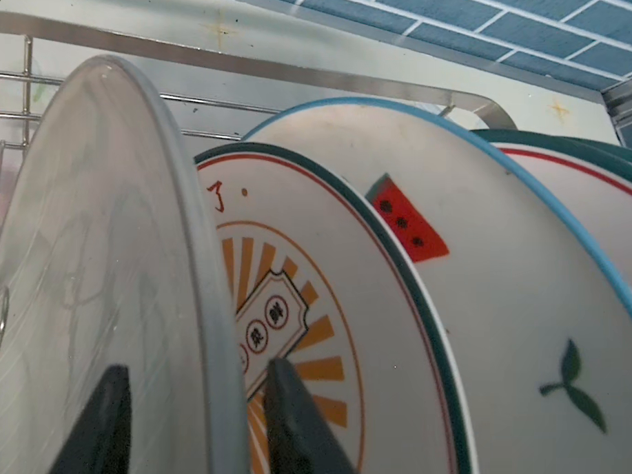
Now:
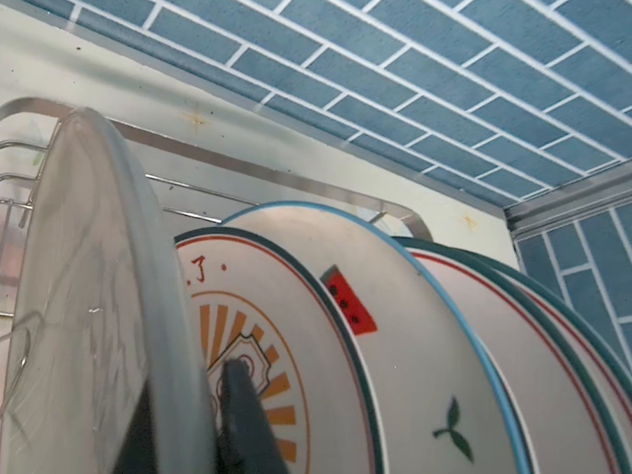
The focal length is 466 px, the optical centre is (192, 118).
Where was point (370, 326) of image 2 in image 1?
[439, 248]
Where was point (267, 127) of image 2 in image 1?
[304, 29]
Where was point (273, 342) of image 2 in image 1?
[310, 278]
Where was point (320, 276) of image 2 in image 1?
[367, 193]
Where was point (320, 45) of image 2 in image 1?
out of view
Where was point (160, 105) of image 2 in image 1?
[175, 18]
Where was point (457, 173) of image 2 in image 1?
[542, 56]
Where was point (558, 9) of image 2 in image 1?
out of view
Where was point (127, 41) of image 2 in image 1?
out of view
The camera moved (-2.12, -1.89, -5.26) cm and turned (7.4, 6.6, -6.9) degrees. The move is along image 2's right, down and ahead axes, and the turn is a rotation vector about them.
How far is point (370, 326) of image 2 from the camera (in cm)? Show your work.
Same point in image 1: (439, 248)
Lens distortion: small, but non-square pixels can throw off triangulation
Estimated depth: about 20.9 cm
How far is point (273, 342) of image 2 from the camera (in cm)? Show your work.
Same point in image 1: (310, 278)
Lens distortion: small, but non-square pixels can throw off triangulation
Estimated depth: about 21.4 cm
